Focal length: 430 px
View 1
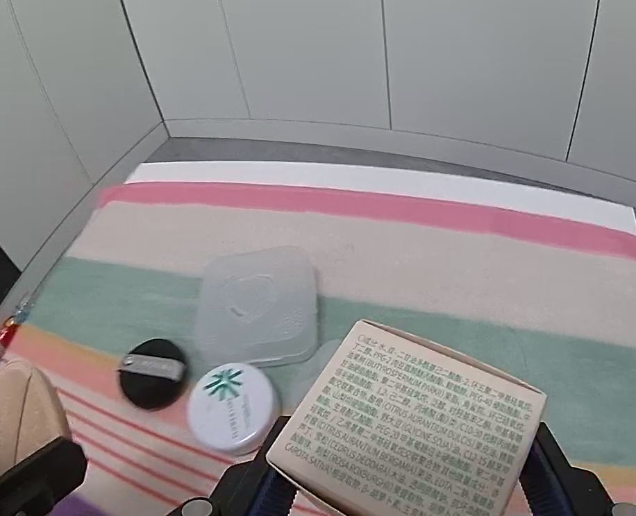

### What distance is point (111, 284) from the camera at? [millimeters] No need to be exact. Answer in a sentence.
It's about 361mm away.

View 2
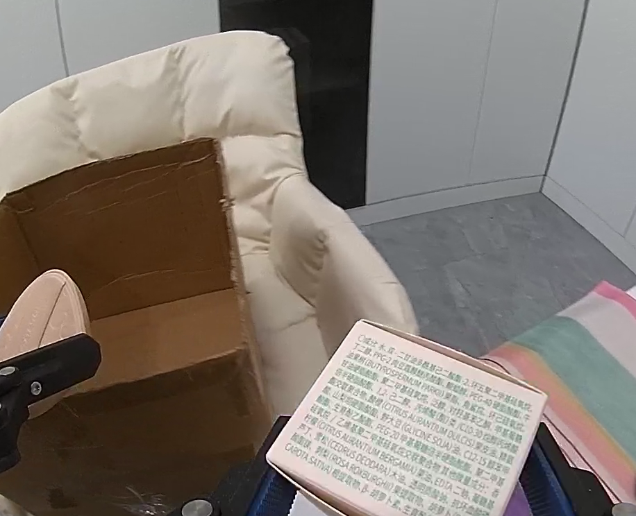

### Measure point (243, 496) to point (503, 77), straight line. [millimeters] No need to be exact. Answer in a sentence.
It's about 1381mm.

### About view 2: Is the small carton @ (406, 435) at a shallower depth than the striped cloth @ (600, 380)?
Yes.

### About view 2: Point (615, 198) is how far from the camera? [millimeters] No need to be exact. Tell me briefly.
Roughly 1158mm from the viewpoint.

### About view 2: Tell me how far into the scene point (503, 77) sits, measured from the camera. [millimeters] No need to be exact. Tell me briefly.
Maybe 1168mm.

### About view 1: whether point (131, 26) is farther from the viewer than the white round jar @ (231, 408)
Yes.

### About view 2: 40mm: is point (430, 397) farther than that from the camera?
Yes.

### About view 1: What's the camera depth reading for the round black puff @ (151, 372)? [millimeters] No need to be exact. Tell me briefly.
270mm, roughly.

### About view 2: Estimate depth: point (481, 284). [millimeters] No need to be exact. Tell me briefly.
About 1146mm.

